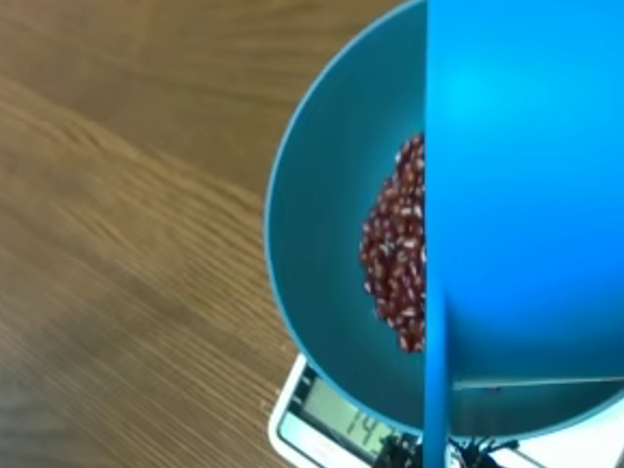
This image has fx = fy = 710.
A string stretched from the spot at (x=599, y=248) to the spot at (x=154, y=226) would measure 38.0 centimeters.
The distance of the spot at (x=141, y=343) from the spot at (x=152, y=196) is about 8.8 centimeters.
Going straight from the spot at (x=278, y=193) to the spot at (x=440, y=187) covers 20.0 centimeters.
